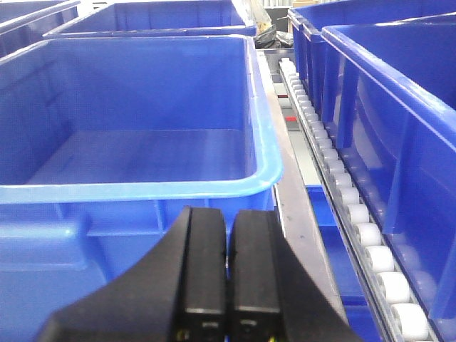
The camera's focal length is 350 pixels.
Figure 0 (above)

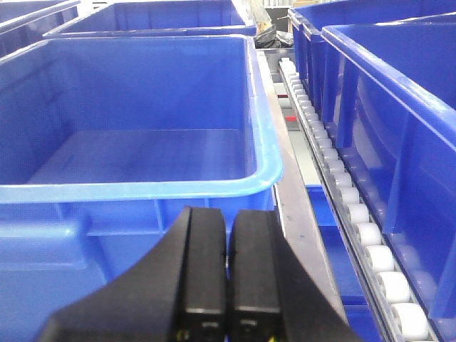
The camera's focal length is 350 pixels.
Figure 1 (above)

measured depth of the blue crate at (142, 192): 0.172 metres
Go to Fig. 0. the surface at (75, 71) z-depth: 0.555 metres
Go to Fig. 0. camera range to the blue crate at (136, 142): 0.568 metres
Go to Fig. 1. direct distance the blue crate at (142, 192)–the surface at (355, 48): 0.355 metres
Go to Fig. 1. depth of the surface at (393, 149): 0.345 metres
